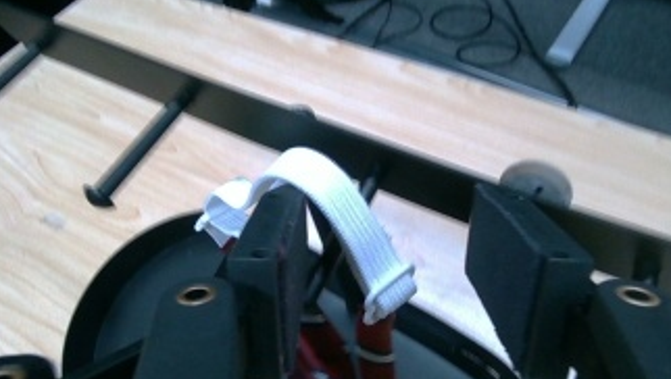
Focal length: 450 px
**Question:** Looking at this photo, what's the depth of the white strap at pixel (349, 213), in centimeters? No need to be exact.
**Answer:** 10 cm.

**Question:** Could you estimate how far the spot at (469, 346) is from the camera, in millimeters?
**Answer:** 243 mm.

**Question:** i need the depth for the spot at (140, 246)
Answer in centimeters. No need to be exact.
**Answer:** 31 cm.

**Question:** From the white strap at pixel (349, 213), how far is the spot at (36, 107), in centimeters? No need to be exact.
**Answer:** 46 cm.

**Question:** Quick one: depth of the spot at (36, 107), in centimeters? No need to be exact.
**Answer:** 45 cm.

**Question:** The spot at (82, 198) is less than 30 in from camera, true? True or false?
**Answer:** True.

